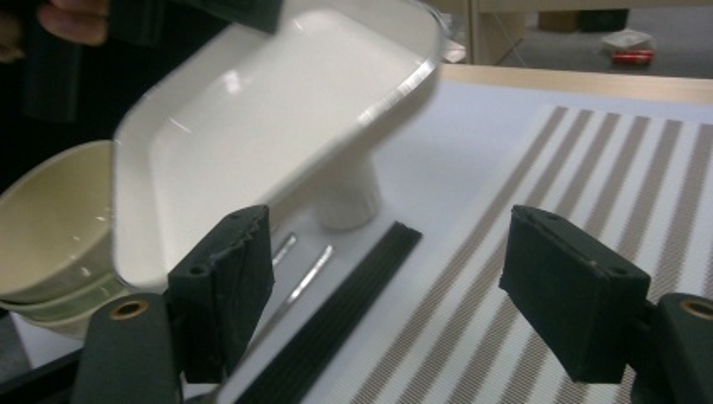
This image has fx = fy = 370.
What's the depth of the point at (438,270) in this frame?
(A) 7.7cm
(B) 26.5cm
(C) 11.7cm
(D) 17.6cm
B
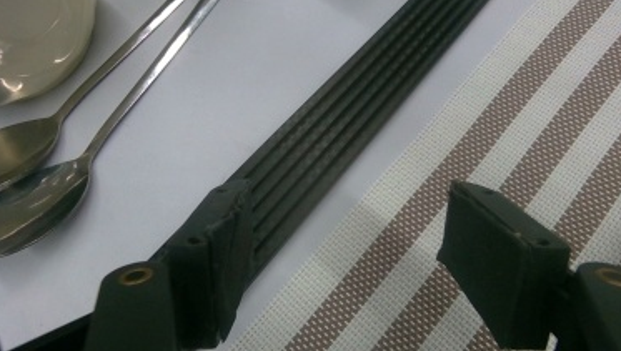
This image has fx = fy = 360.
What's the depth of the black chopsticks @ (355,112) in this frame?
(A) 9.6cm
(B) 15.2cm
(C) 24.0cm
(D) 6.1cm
B
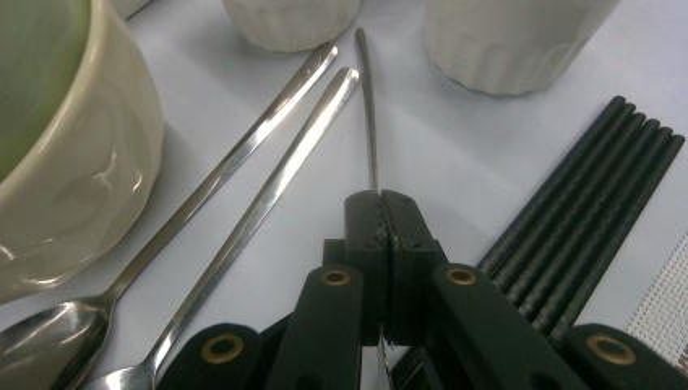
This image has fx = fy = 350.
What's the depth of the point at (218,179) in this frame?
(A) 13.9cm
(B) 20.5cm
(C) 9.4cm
A
